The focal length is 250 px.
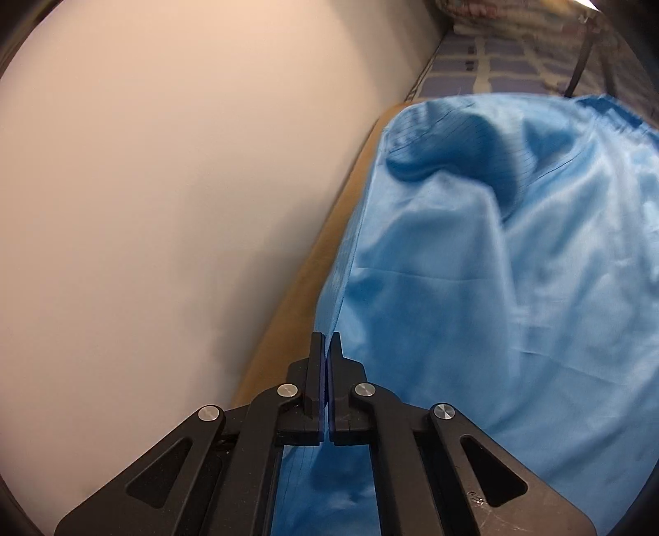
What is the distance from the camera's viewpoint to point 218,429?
5.8cm

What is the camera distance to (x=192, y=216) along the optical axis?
8.85 inches

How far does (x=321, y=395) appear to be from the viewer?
79 mm

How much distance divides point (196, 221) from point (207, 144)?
8.0cm

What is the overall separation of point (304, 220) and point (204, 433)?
29.5 cm

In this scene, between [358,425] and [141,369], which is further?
[141,369]

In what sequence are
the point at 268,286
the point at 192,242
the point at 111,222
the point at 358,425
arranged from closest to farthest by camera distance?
1. the point at 358,425
2. the point at 111,222
3. the point at 192,242
4. the point at 268,286

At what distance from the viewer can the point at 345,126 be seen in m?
0.34

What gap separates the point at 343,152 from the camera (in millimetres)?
347

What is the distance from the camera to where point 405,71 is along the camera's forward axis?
1.319 feet

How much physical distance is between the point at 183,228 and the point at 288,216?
5.29 inches

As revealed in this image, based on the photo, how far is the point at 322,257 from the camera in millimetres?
272

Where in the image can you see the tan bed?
(329, 256)

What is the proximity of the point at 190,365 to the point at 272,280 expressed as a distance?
0.493 ft

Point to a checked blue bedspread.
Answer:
(494, 69)

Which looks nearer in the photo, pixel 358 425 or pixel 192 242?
pixel 358 425

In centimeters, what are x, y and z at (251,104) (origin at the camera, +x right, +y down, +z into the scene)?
(-7.8, -18.8, 22.6)

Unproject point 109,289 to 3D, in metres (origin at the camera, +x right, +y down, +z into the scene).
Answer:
(-0.200, 0.014, 0.176)

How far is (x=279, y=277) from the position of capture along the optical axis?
32.1cm
